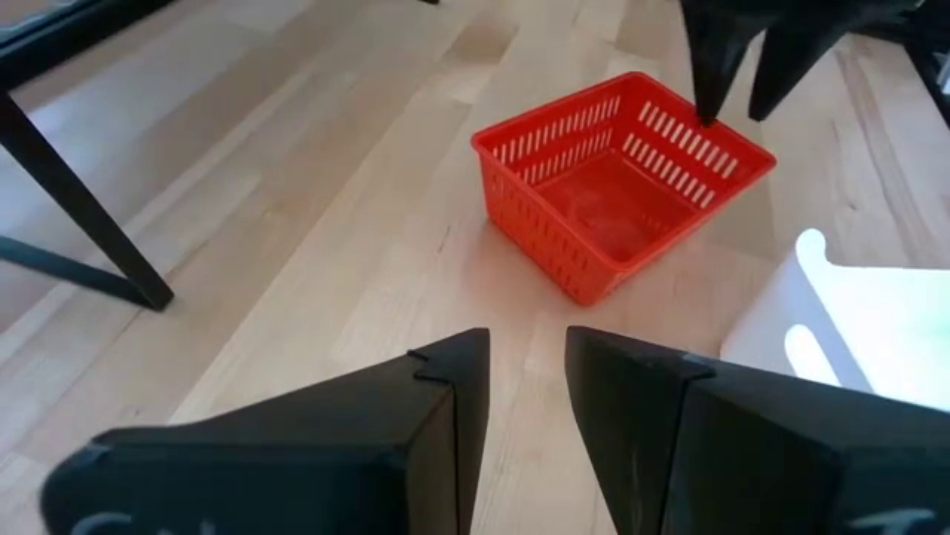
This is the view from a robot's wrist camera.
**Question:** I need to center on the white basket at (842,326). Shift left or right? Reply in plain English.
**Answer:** To line up with the white basket at (842,326), the gripper must shift right.

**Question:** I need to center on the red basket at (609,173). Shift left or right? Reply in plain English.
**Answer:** To line up with the red basket at (609,173), the gripper must shift right.

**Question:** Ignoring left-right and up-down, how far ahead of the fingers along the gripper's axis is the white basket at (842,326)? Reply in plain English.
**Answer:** Moving straight along its axis, the tool tip reaches the level of the white basket at (842,326) after 7.4 cm.

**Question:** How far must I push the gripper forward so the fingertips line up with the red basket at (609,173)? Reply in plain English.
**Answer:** Along where the gripper points, the separation between its tips and the red basket at (609,173) is 26.2 cm.

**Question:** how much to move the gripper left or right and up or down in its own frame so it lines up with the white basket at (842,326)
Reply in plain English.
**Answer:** The alignment correction needed for the white basket at (842,326) in the end effector's frame is 13.4 cm to the right and 2.9 cm down.

